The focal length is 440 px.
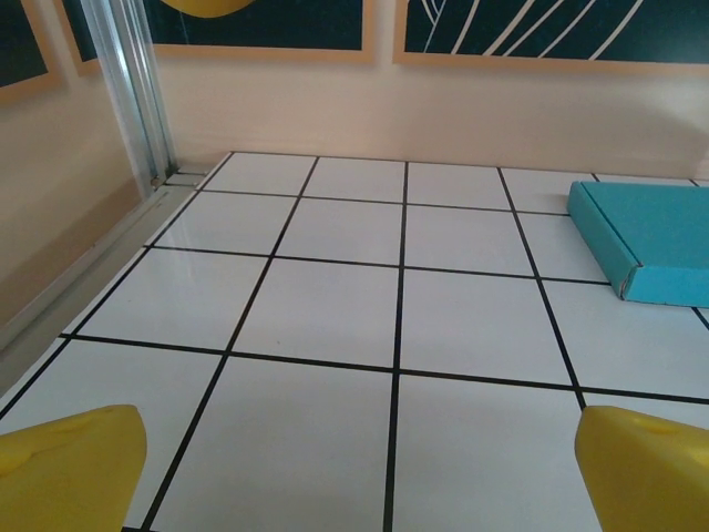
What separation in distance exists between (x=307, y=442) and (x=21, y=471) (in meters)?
0.159

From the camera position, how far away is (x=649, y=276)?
0.944ft

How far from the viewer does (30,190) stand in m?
0.352

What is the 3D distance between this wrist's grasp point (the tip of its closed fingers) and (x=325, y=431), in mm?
132

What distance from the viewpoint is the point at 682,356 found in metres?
0.259

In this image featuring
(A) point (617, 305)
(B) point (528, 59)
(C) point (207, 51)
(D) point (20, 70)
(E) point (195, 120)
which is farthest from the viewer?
(E) point (195, 120)

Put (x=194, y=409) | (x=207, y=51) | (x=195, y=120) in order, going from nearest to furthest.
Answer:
1. (x=194, y=409)
2. (x=207, y=51)
3. (x=195, y=120)

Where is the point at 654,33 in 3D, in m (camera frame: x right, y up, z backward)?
(0.271, 0.211, -0.391)

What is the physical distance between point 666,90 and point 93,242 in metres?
0.573

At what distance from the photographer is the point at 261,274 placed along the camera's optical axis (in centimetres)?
32.1

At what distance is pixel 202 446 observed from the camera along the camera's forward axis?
0.686 ft

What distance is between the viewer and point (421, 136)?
47.1cm

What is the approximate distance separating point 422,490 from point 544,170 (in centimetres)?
39.1

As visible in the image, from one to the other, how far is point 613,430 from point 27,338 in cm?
31.9

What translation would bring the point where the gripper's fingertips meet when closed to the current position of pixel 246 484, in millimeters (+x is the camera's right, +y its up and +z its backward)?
(-49, -62, -101)

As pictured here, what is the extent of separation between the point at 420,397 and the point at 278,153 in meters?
0.358

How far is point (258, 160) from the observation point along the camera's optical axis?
0.487m

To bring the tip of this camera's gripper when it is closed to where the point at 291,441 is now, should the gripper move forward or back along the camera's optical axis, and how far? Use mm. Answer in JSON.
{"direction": "forward", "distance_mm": 118}

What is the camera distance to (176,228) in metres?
0.369

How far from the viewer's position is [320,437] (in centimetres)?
21.4

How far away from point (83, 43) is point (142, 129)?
0.314ft

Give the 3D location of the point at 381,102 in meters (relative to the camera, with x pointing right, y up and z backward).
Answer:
(0.030, 0.173, -0.455)

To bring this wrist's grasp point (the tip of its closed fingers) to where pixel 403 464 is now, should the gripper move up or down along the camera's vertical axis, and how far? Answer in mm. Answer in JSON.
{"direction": "down", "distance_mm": 57}

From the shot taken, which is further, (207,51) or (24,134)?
(207,51)

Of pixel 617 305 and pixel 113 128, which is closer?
pixel 617 305

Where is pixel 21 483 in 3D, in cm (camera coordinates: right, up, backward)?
(-4.7, -3.1, -6.2)

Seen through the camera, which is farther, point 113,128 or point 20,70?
point 113,128
